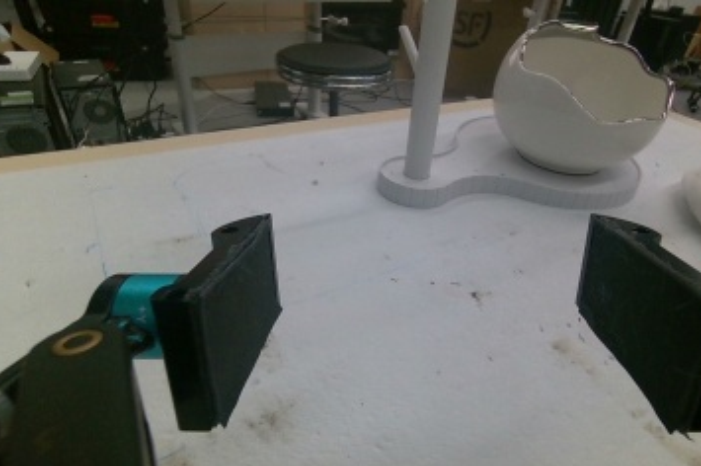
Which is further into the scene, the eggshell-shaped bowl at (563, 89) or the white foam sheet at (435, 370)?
The eggshell-shaped bowl.
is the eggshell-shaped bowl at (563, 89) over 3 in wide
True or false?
True.
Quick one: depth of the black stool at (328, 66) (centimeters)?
Approximately 108.4 cm.
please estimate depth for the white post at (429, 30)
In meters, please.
Approximately 0.271 m.
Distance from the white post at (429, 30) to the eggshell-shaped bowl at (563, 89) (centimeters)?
Approximately 10.6 cm.
